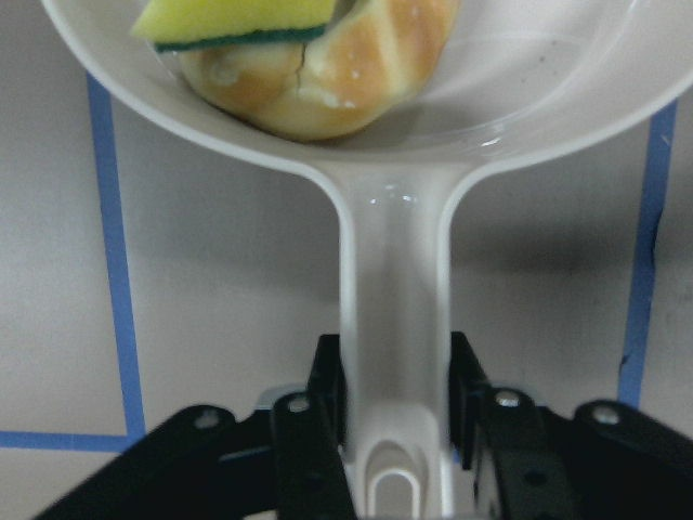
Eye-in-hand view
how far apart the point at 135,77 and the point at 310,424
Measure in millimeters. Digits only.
114
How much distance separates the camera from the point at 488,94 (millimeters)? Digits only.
187
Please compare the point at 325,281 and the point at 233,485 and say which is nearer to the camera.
point at 233,485
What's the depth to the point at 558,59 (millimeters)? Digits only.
182
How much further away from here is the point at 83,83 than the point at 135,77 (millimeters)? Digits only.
63
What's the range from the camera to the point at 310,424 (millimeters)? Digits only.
103
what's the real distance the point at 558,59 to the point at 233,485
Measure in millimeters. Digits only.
173
